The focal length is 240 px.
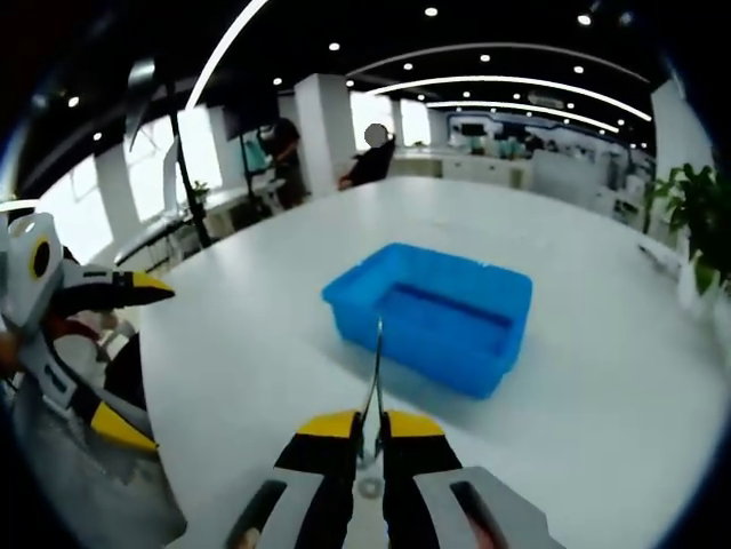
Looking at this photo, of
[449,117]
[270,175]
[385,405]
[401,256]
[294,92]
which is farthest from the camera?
[449,117]

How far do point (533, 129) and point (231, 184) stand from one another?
595.3cm

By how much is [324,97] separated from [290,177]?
2.06 metres

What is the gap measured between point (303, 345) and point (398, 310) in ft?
0.35

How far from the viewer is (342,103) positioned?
3232 mm

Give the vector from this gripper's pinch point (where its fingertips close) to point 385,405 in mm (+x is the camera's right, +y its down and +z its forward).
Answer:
(9, 27, 47)

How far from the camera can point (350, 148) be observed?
12.468ft

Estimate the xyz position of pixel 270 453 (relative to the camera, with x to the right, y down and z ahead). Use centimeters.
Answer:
(-7.4, 12.2, 14.1)

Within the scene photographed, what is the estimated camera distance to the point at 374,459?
0.444ft

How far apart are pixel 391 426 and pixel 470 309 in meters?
0.19

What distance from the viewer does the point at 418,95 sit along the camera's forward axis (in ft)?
14.50

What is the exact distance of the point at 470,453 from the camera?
129mm

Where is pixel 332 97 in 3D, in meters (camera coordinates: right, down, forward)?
(-0.596, -3.206, 3.052)

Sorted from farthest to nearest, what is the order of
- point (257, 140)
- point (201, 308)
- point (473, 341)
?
point (257, 140)
point (201, 308)
point (473, 341)

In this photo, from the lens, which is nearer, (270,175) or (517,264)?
(517,264)

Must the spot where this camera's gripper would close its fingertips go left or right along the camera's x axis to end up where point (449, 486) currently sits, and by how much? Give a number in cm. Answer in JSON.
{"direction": "right", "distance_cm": 1.8}

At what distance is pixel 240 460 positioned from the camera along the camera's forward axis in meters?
0.13

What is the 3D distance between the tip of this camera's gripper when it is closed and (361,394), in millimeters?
63

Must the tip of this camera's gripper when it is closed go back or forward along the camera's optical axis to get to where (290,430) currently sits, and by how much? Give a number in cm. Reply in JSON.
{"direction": "forward", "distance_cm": 3.3}

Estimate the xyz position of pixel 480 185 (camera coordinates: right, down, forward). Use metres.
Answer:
(0.433, -0.408, 0.808)

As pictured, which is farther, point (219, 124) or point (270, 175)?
point (219, 124)

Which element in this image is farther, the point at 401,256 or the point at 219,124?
the point at 219,124

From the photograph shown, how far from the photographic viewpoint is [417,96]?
4466 mm

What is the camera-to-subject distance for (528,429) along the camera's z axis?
0.13 m

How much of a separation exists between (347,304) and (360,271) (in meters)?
0.06

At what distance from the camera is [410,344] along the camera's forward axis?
0.576ft

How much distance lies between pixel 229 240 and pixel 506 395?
698mm
